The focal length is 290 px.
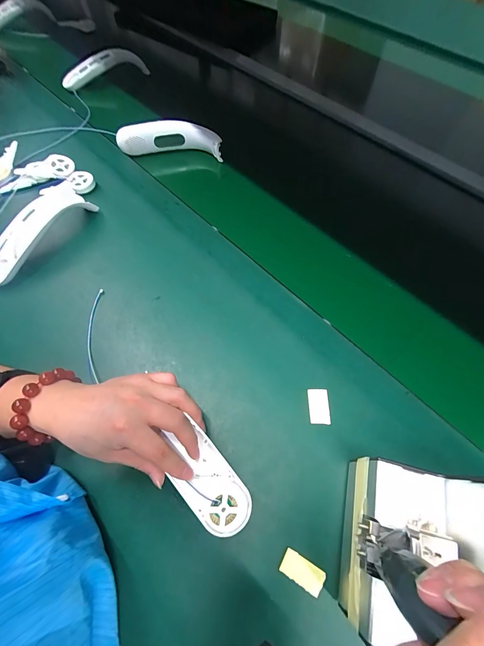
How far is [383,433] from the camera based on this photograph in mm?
329

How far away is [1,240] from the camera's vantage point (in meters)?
0.441

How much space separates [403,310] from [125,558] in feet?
1.567

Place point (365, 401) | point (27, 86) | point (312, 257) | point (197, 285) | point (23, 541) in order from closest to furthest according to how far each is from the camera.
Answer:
point (23, 541)
point (365, 401)
point (197, 285)
point (312, 257)
point (27, 86)

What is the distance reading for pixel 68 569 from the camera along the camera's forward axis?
0.707 ft

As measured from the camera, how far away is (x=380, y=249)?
3.979ft

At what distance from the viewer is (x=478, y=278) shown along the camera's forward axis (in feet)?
3.492

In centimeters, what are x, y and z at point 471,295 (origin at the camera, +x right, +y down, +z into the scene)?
(89.3, -10.7, 112.4)

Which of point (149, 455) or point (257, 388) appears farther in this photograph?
point (257, 388)

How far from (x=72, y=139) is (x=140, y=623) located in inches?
30.87

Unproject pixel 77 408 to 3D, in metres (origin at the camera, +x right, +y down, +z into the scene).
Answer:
(-0.153, 0.080, 0.269)

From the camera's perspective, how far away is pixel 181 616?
0.894 ft

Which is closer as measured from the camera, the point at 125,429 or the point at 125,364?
the point at 125,429

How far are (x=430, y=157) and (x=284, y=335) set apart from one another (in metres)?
0.538

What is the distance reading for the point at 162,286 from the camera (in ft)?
1.447

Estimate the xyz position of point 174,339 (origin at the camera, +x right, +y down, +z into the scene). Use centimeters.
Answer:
(-9.5, 2.3, 40.5)

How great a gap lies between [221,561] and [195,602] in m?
0.039

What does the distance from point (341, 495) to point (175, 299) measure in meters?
0.324

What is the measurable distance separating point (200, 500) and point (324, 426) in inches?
6.22

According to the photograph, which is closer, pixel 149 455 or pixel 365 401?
pixel 149 455

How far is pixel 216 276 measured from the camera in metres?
0.444

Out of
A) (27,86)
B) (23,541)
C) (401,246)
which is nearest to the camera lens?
(23,541)

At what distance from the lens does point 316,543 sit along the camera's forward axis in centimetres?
28.9
